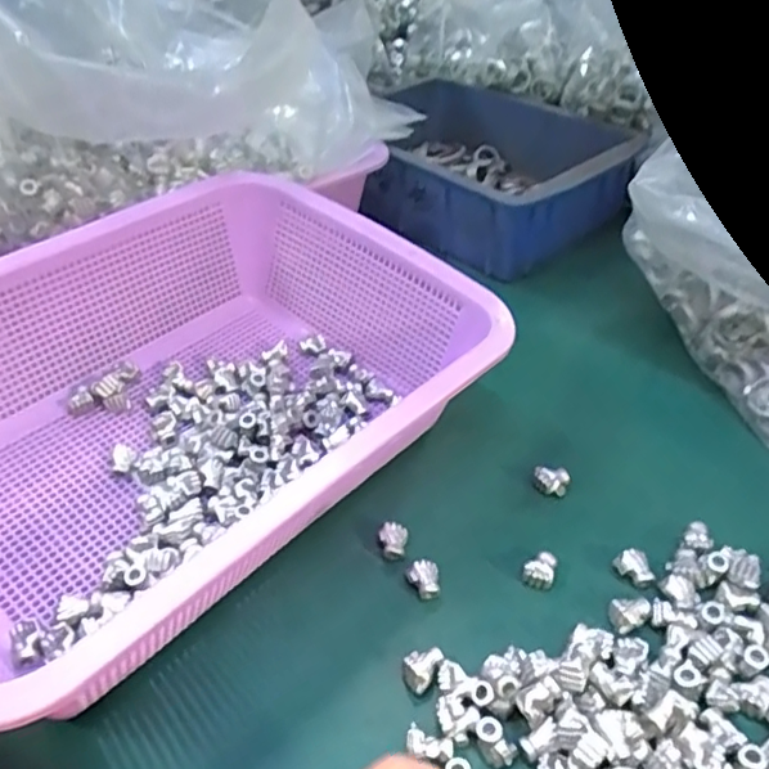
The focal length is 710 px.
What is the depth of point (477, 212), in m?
0.59
